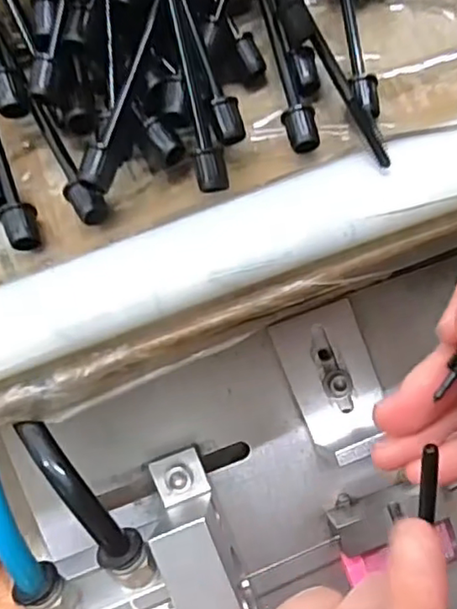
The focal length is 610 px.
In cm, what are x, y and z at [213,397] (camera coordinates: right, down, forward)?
(-0.6, 4.2, 26.7)

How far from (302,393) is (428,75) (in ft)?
0.43

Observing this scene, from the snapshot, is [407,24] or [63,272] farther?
[407,24]

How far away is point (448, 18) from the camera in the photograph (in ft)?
0.72

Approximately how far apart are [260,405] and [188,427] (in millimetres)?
32

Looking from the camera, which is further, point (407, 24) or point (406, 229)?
point (407, 24)

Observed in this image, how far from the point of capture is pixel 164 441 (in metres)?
0.27

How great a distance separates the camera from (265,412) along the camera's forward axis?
26.4 centimetres

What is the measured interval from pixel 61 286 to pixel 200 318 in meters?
0.04

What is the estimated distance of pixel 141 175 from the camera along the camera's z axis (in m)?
0.22

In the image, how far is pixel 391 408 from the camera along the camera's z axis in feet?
0.49

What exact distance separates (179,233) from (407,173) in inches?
2.80

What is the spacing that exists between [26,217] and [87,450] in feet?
0.34

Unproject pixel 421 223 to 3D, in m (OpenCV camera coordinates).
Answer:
(0.062, -0.025, 0.193)

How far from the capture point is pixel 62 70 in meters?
0.20

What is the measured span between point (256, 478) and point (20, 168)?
0.15 meters

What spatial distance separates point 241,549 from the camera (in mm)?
256

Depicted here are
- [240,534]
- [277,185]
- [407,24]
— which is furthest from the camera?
[240,534]

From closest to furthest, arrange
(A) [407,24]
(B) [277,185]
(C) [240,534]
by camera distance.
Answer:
(B) [277,185], (A) [407,24], (C) [240,534]

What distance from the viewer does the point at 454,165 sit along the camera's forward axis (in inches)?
7.27

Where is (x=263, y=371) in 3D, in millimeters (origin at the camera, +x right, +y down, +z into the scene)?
(16, 30, 265)

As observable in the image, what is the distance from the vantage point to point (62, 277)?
19.2 cm
